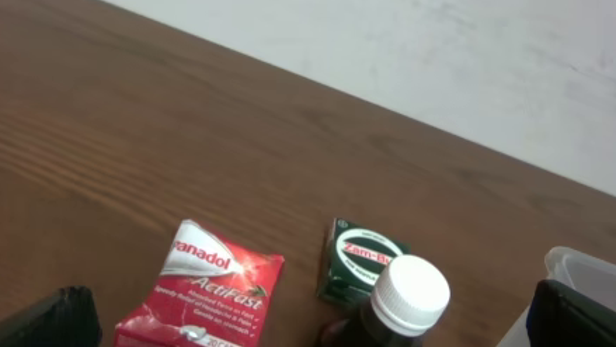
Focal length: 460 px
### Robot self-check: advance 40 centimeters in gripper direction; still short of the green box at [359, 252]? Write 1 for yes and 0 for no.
0

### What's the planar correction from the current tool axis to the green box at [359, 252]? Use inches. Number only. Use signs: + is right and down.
+1.7, +5.7

